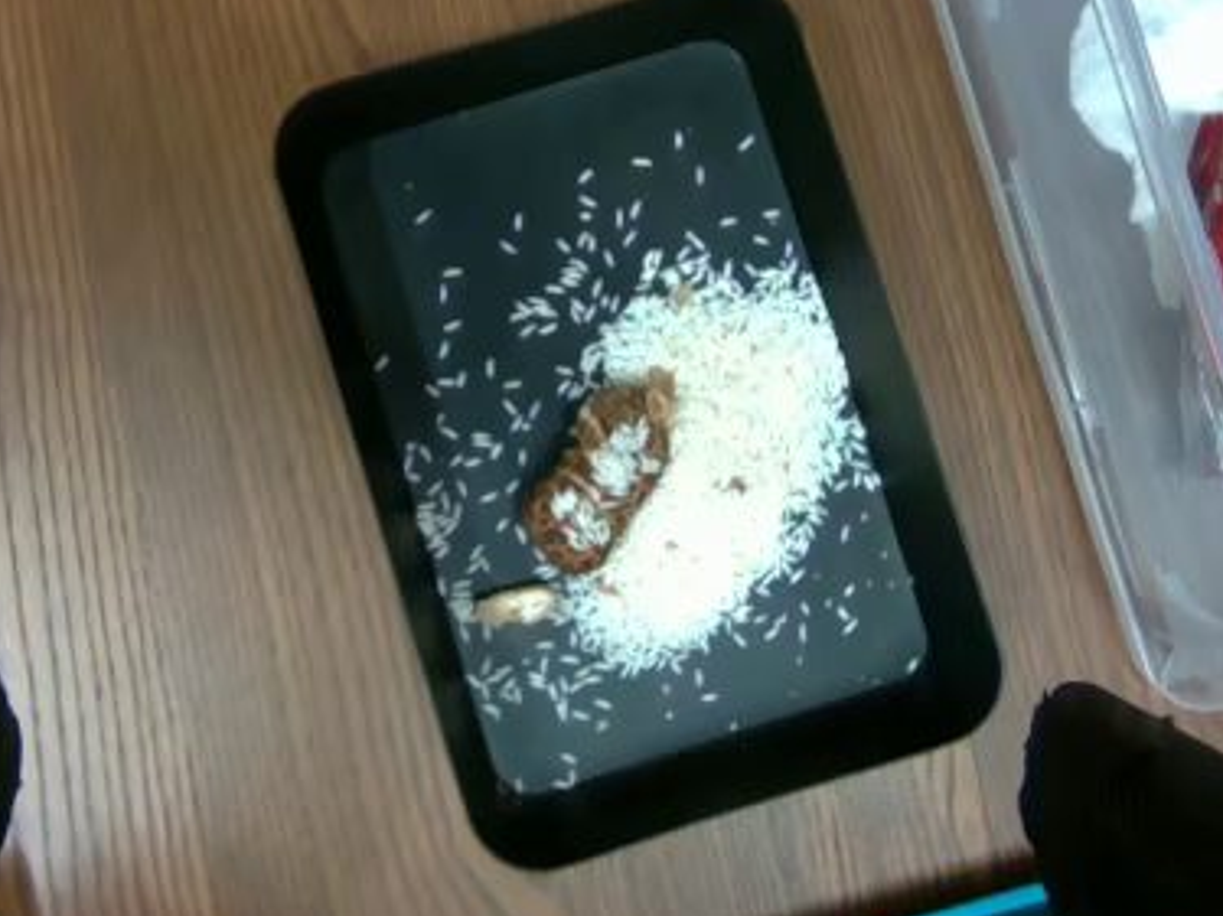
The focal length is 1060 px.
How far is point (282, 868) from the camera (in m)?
0.383
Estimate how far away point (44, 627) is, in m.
0.386
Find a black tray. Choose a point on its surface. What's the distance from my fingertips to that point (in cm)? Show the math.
Where the fingertips would meet: at (516, 727), depth: about 9.5 cm
Black tray: at (438, 148), depth: about 39.6 cm
Forward = object depth - fingertip depth = 39.6 - 9.5 = 30.1 cm
Right of the fingertips: about -3.2 cm
Down from the fingertips: about -11.0 cm
Straight-line distance = sqrt(forward^2 + right^2 + down^2) = sqrt(30.1^2 + (-3.2)^2 + (-11.0)^2) = 32.2 cm
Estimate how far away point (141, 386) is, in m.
0.392
